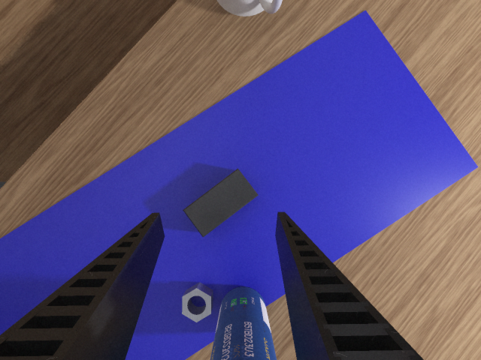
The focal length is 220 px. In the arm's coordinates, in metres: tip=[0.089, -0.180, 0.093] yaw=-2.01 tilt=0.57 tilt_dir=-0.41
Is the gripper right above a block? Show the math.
Block: pixel (220, 202)
Spot straight below the gripper: (230, 209)
Gap right in the image ≈ -0.011 m
Gap up in the image ≈ 0.007 m
Image right, in the arm's axes = (cos(yaw), sin(yaw)) = (cos(-2.01), sin(-2.01)) = (-0.425, -0.905)
Image up, in the arm's axes = (-sin(yaw), cos(yaw)) = (0.905, -0.425)
Move = gap right * image right + gap up * image up = -0.011 * (-0.425, -0.905) + 0.007 * (0.905, -0.425) = (0.011, 0.007) m
Target = tip + move = (0.089, -0.180) + (0.011, 0.007) = (0.100, -0.173) m
Length of the move = sqrt(0.011^2 + 0.007^2) = 0.013 m
Lined up (within 0.02 m)? 0.013 < 0.02, so yes
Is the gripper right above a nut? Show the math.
Nut: pixel (193, 309)
Spot straight below the gripper: (230, 209)
Gap right in the image ≈ -0.044 m
Gap up in the image ≈ -0.115 m
Image right, in the arm's axes = (cos(yaw), sin(yaw)) = (cos(-2.01), sin(-2.01)) = (-0.425, -0.905)
Image up, in the arm's axes = (-sin(yaw), cos(yaw)) = (0.905, -0.425)
Move = gap right * image right + gap up * image up = -0.044 * (-0.425, -0.905) + (-0.115) * (0.905, -0.425) = (-0.085, 0.089) m
Target = tip + move = (0.089, -0.180) + (-0.085, 0.089) = (0.004, -0.091) m
Length of the move = sqrt((-0.085)^2 + 0.089^2) = 0.123 m
Lined up (within 0.02 m)? 0.123 >= 0.02, so no
